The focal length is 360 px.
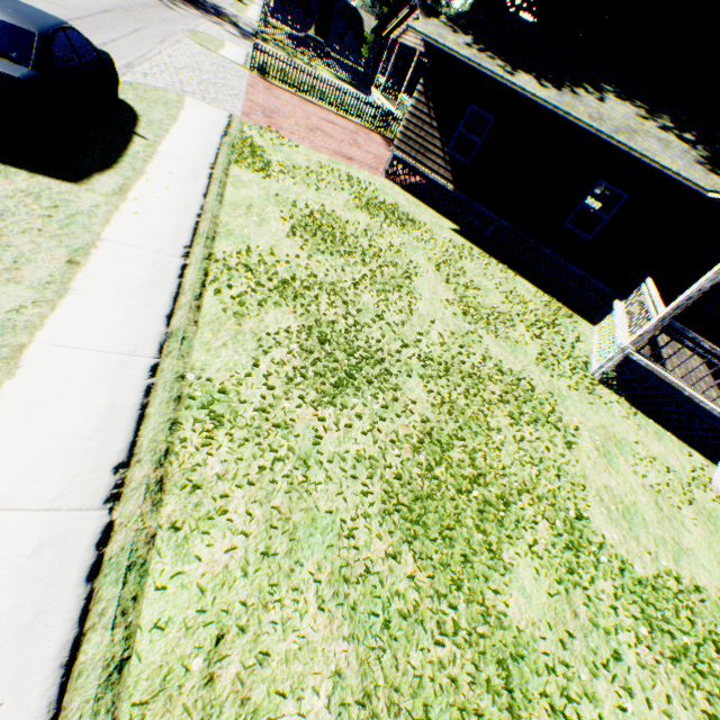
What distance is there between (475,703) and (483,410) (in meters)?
3.89

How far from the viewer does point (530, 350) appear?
891 cm

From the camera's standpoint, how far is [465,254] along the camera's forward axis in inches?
475

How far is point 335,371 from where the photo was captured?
5402 millimetres

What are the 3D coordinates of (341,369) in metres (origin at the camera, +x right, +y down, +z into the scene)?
(-0.28, 0.15, 5.46)

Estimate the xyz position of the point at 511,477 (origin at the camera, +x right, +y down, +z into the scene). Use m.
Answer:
(2.27, 1.77, 5.41)

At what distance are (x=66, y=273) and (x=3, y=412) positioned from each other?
214cm

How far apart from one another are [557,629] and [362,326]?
492 centimetres

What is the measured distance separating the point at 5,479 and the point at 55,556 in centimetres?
78

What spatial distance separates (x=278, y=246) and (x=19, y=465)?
559 centimetres

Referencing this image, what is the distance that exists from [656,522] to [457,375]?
4076 millimetres

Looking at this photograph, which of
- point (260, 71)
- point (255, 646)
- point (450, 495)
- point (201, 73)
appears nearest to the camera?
point (255, 646)

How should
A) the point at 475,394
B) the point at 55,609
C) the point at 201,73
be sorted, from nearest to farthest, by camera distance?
1. the point at 55,609
2. the point at 475,394
3. the point at 201,73

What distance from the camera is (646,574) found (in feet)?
16.9

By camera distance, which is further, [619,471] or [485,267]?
[485,267]

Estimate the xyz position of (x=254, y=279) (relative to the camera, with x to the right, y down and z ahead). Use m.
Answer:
(-1.84, -1.41, 6.29)

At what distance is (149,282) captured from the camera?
199 inches

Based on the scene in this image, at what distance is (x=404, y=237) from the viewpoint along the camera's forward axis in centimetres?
1091

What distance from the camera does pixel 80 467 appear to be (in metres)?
3.14

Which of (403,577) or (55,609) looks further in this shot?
(403,577)

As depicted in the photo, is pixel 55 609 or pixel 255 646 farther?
pixel 255 646

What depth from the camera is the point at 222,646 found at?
2775 mm

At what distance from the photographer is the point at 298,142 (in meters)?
13.5
